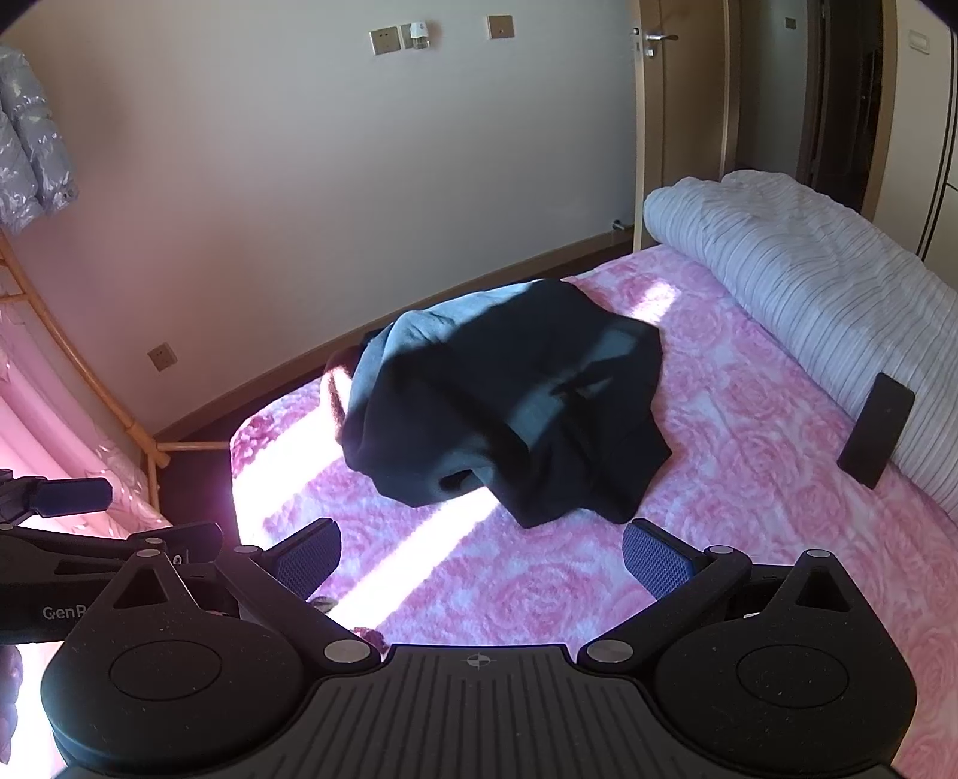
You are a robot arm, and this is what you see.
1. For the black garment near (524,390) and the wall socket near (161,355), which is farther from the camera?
The wall socket
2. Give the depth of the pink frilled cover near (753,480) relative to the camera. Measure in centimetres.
Around 47.8 cm
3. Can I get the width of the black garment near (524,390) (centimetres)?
Around 38.8 cm
